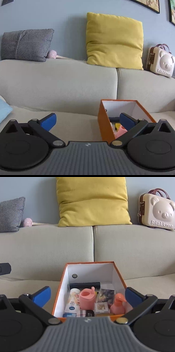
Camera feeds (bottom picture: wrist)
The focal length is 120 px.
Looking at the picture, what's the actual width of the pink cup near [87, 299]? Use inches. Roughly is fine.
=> Roughly 2 in.
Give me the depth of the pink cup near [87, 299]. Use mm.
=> I'd estimate 371 mm.
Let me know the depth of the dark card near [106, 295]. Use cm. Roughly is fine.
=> 43 cm, roughly.
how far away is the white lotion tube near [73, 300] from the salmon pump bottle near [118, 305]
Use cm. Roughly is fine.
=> I get 18 cm.
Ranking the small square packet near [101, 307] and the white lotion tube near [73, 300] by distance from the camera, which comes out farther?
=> I think the white lotion tube.
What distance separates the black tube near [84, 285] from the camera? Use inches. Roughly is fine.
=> The camera is 19 in from the black tube near [84, 285].
